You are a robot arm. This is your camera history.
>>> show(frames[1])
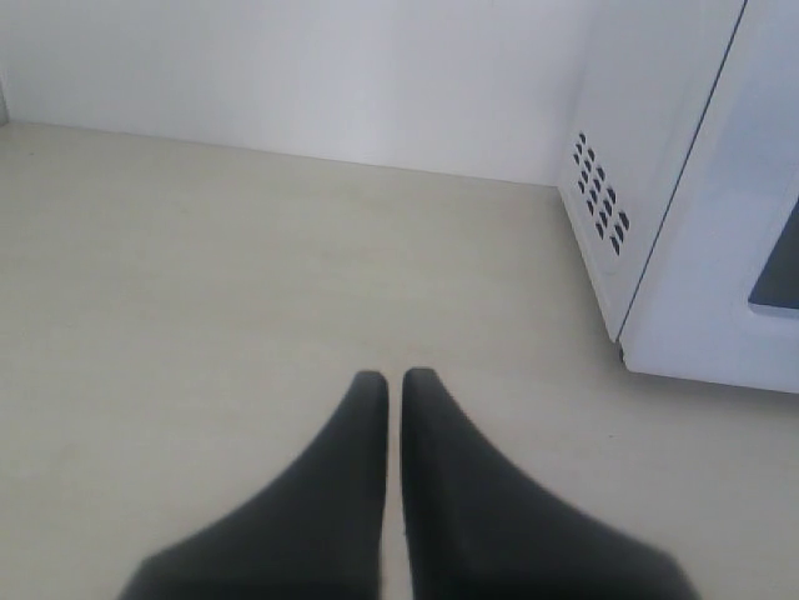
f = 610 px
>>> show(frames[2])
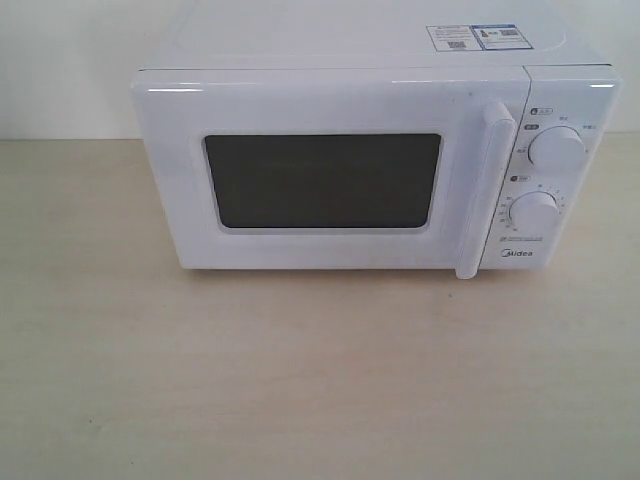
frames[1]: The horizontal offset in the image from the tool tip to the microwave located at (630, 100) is 172 millimetres right.
